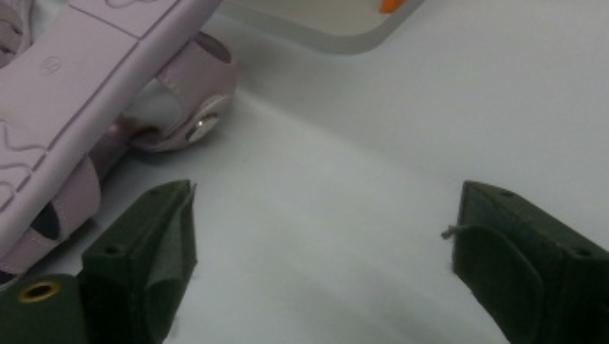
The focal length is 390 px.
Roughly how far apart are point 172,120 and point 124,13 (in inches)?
1.85

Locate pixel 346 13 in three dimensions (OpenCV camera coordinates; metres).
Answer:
(0.024, -0.092, 0.223)

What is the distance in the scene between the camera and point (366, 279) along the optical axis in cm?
13.9

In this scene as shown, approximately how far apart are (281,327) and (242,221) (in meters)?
0.05

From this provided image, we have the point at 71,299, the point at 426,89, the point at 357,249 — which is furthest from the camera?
the point at 426,89

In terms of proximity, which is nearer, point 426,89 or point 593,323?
point 593,323

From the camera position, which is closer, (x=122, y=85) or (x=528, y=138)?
(x=122, y=85)

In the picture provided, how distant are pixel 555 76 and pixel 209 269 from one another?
186 mm

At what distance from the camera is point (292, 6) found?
23.5 cm

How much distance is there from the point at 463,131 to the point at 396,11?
0.09 m

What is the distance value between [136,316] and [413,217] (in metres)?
0.11

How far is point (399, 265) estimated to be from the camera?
141 millimetres

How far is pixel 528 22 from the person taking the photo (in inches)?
8.62

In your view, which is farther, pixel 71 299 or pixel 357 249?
pixel 357 249

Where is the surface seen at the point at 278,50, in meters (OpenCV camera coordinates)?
(-0.016, -0.071, 0.224)

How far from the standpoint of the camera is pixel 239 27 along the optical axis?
24.2 centimetres

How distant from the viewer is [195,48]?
154 mm

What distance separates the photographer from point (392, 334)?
127mm

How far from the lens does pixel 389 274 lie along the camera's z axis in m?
0.14

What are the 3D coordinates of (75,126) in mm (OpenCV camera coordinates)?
(-79, -16, 128)

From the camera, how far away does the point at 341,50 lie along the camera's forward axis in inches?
8.43

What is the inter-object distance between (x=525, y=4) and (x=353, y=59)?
0.359 ft

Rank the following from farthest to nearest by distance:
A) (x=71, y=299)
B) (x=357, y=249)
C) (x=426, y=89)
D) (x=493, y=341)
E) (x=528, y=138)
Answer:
(x=426, y=89) → (x=528, y=138) → (x=357, y=249) → (x=493, y=341) → (x=71, y=299)
